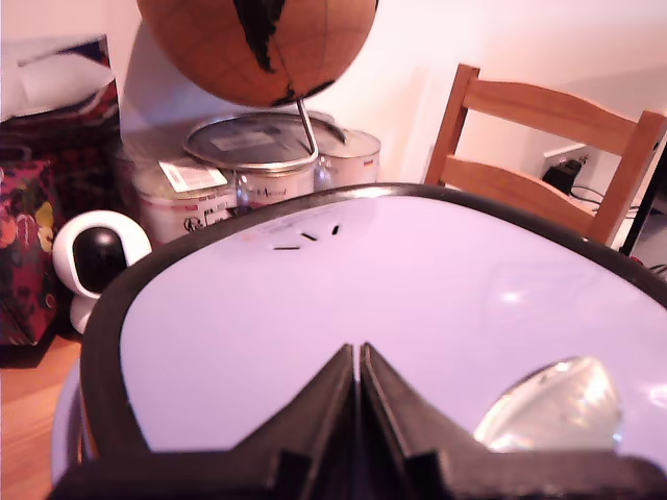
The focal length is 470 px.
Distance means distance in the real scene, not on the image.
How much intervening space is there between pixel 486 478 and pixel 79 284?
451 mm

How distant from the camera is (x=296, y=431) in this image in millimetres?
85

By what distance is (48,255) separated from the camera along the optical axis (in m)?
0.447

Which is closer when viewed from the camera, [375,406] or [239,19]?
[375,406]

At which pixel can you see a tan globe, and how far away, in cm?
(255,42), 43.9 cm

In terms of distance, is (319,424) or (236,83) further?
(236,83)

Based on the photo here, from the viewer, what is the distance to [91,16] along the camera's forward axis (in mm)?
566

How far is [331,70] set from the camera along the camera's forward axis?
50.6 cm

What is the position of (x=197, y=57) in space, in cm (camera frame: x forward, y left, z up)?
(46.3, 13.6, 18.6)

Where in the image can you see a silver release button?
[552, 401]

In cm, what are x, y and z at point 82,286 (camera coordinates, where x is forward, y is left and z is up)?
(43.0, 23.0, -3.5)

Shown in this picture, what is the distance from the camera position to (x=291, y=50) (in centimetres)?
45.6

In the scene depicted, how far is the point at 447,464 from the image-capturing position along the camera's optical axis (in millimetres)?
55

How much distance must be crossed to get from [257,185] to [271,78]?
0.111 m

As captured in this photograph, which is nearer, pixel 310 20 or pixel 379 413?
pixel 379 413

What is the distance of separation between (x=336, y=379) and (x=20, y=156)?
1.597 ft

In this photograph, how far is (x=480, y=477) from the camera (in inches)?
2.09

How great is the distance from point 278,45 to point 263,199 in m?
0.159

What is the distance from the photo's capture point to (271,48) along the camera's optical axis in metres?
0.447
